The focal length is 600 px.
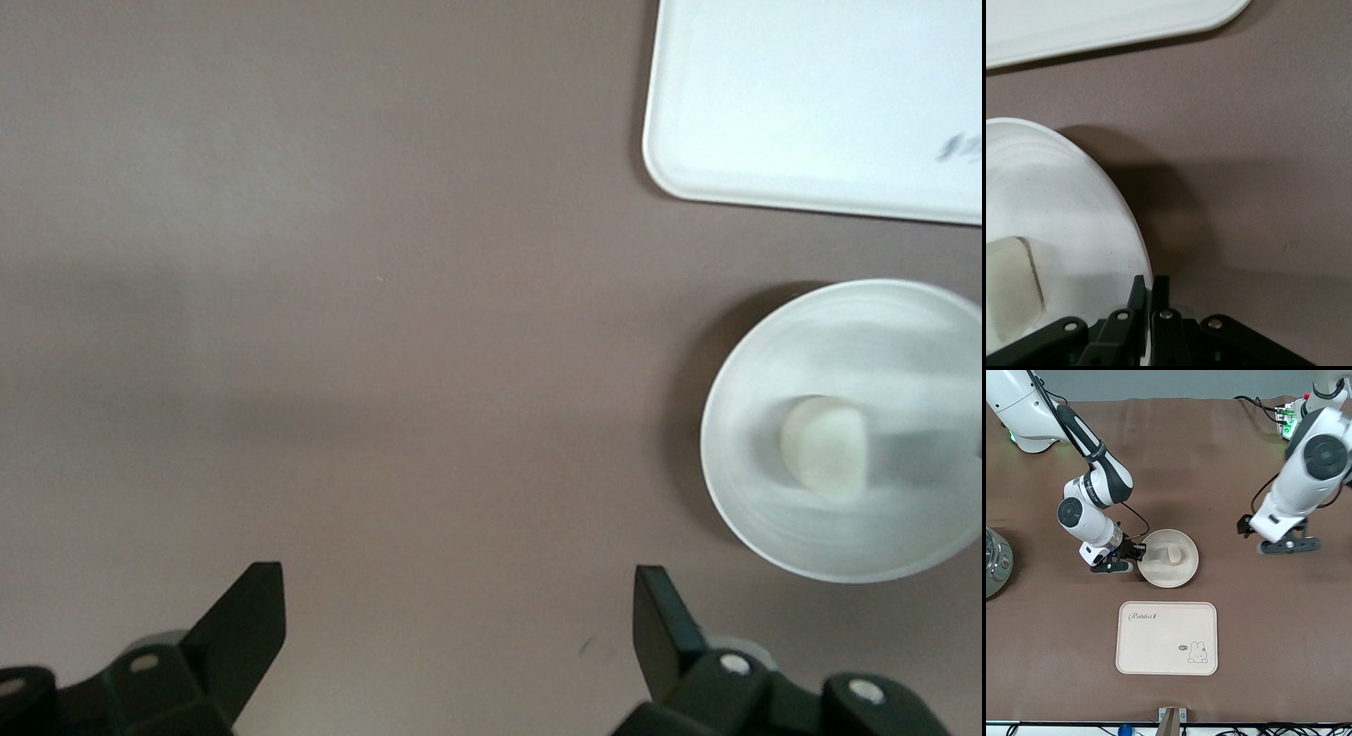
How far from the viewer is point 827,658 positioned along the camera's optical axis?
1.495 ft

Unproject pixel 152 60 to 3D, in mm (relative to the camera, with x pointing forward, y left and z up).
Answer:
(368, 214, 196)

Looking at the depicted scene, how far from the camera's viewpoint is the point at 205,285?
399 mm

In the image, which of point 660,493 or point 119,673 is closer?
point 119,673

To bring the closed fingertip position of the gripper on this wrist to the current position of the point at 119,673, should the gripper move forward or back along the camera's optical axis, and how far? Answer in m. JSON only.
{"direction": "back", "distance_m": 0.063}

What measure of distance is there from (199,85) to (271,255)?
112 mm

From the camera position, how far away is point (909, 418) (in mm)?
404

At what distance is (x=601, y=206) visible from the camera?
38.2 cm

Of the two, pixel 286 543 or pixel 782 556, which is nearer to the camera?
pixel 782 556

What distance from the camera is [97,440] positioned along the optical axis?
427mm

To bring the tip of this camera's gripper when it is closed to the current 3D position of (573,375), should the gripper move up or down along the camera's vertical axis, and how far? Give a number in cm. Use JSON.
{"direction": "up", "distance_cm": 6.1}

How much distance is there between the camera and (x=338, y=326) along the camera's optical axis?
0.40 metres

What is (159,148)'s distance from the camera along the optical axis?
379 mm

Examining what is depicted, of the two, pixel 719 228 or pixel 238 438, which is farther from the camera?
pixel 238 438

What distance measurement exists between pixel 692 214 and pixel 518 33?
0.509 feet

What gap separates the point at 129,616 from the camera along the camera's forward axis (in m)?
0.46

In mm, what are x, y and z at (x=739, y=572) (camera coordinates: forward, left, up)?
(441, -182, -148)

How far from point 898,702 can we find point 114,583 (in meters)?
0.52

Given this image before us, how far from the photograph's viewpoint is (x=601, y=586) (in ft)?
1.46

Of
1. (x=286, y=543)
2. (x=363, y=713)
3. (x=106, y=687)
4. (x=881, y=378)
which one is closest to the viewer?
(x=106, y=687)

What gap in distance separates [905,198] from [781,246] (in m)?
0.08

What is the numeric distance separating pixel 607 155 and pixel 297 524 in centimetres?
33.8

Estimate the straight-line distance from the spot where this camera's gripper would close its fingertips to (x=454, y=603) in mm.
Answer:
308

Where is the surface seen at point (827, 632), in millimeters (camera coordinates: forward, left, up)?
(451, -254, -198)

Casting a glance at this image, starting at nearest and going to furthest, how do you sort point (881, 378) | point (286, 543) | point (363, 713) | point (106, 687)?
point (106, 687)
point (881, 378)
point (286, 543)
point (363, 713)

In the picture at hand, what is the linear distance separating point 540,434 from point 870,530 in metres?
0.24

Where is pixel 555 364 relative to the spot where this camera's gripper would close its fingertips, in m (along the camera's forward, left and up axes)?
(0.242, -0.052, 0.069)
